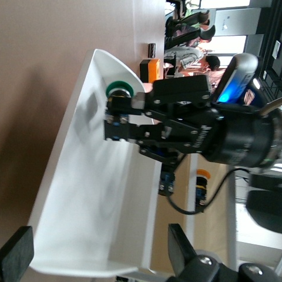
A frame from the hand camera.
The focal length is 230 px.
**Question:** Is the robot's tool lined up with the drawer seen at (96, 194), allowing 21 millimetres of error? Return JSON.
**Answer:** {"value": false}

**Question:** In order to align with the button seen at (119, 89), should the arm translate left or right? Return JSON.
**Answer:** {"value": "right"}

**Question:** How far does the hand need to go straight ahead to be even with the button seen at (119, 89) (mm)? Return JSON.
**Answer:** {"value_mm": 142}

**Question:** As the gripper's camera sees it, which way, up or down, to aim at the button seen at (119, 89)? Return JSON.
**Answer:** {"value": "up"}

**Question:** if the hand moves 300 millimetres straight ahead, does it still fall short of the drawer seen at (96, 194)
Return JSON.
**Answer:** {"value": false}

